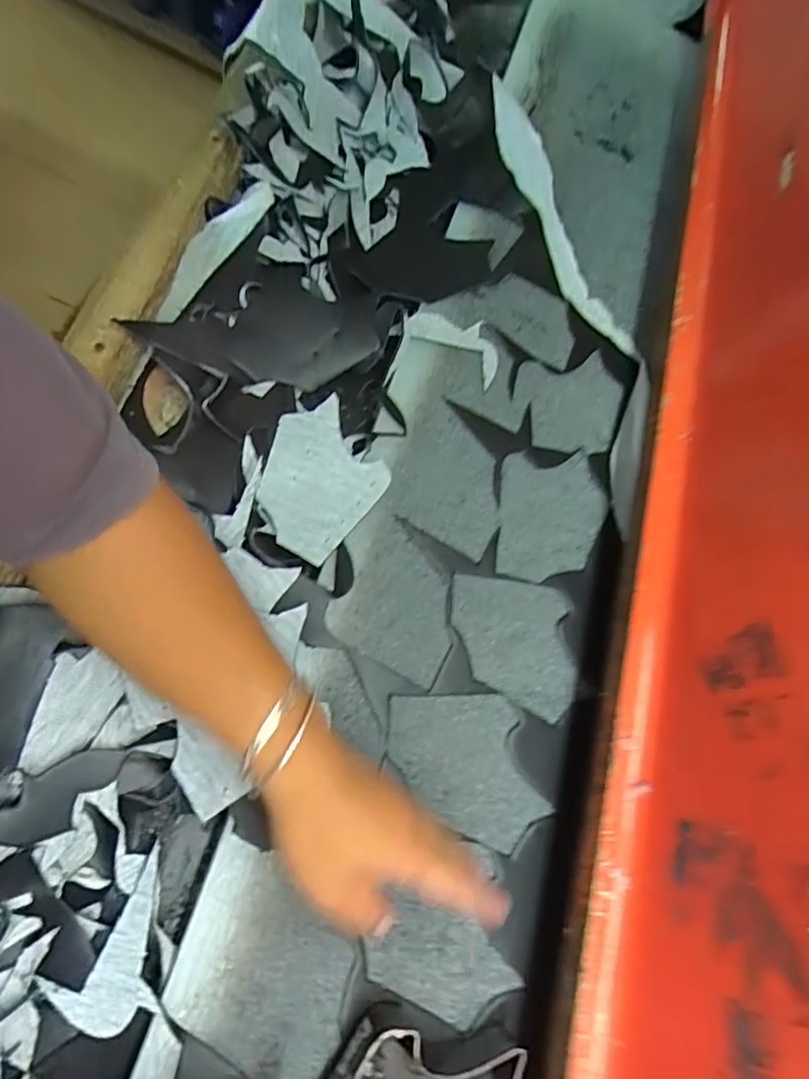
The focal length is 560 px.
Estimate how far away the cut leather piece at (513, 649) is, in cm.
45.9
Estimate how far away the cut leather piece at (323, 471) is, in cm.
45.4
